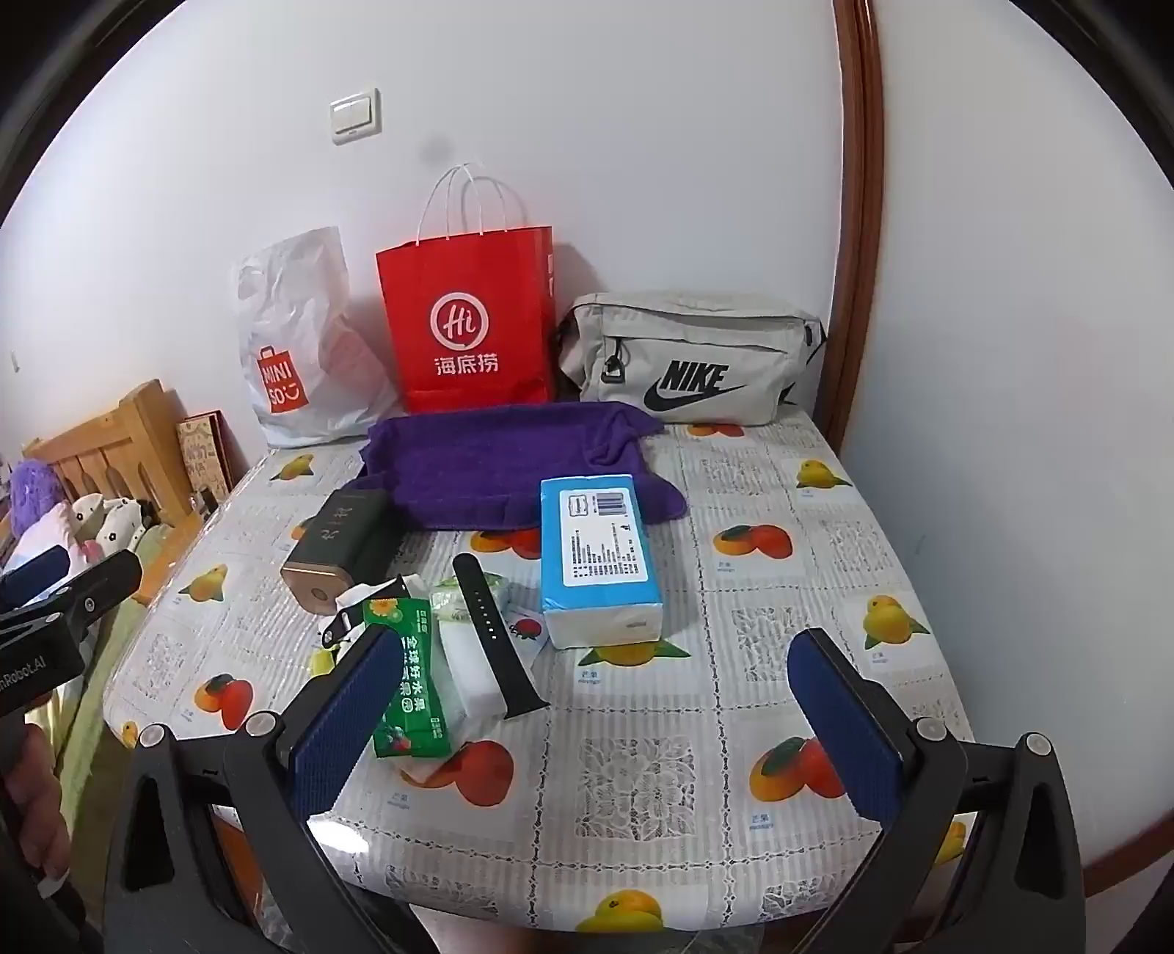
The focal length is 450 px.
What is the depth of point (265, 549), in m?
0.439
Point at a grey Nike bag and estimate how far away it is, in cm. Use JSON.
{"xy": [682, 356], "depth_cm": 58.3}
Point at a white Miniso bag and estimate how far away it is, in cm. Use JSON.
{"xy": [315, 379], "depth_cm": 52.8}
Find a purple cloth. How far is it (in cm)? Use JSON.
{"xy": [458, 468], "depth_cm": 55.3}
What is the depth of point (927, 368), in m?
0.490
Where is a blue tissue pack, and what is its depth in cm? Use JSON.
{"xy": [601, 591], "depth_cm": 33.0}
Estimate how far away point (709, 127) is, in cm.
49.9
